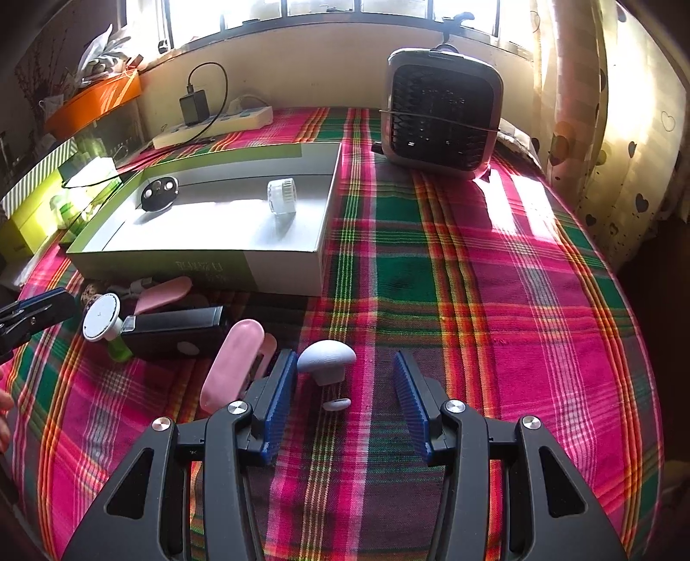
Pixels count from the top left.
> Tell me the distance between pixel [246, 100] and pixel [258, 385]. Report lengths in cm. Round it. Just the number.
54
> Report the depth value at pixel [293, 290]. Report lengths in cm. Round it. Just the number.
15
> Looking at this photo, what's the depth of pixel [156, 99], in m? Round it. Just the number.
0.39
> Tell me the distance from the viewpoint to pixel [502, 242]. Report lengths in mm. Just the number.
185
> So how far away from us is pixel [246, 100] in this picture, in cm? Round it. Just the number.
41
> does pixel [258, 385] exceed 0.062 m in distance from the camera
Yes.
